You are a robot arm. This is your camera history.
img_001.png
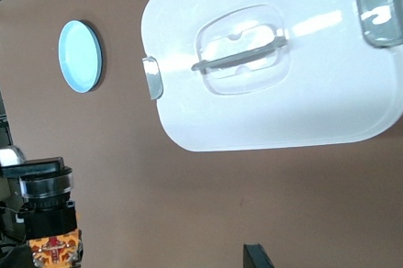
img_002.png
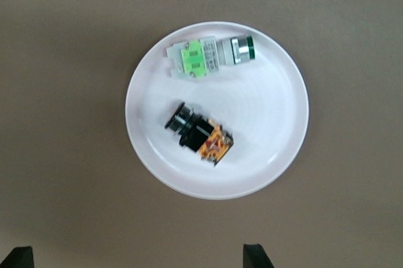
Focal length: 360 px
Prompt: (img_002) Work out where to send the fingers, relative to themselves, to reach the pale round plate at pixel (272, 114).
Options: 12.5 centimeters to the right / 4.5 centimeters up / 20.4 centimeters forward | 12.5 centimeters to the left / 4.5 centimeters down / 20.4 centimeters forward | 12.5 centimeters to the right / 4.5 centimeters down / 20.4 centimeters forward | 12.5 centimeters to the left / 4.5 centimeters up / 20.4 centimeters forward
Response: 12.5 centimeters to the right / 4.5 centimeters up / 20.4 centimeters forward

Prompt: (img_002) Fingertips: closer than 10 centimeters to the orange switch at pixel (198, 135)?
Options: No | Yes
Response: No

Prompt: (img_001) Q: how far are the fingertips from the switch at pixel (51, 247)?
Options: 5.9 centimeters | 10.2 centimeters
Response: 10.2 centimeters

